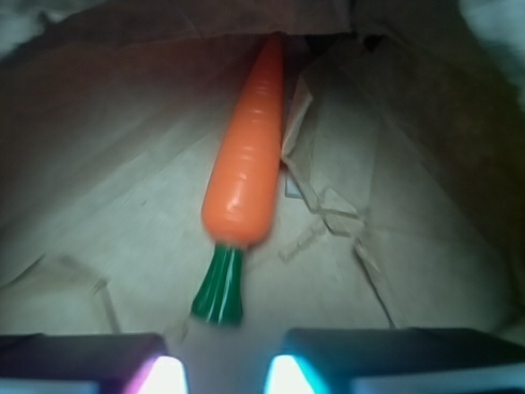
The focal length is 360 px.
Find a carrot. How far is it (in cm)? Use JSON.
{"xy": [237, 212], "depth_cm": 13.7}
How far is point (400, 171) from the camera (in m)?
0.156
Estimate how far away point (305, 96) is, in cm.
15.9
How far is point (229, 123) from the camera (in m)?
0.151
